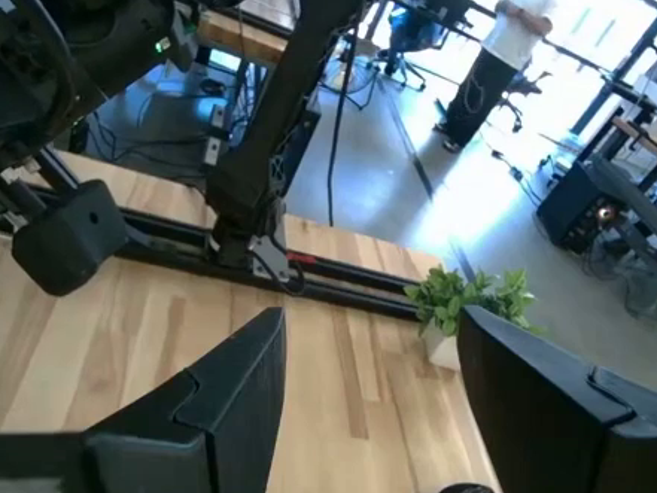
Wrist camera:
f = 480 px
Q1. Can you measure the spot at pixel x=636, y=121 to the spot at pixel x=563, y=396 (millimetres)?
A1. Looks like 4227 mm.

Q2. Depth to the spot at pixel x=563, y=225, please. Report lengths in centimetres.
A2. That's 339.6 cm.

